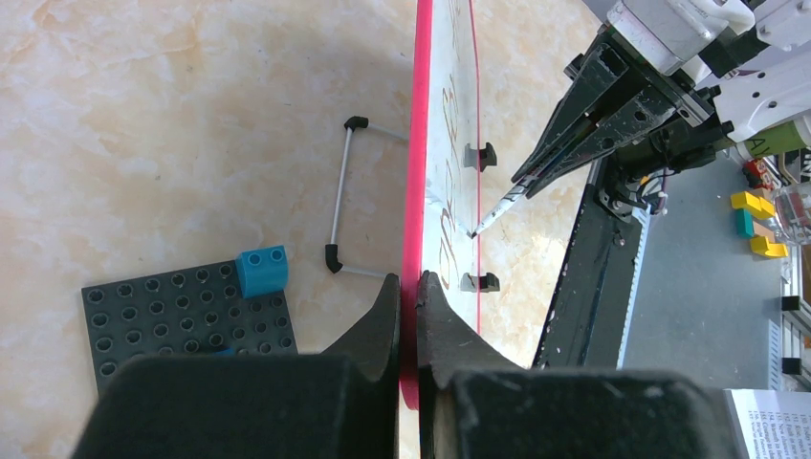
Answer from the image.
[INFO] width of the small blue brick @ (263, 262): 3.4 cm
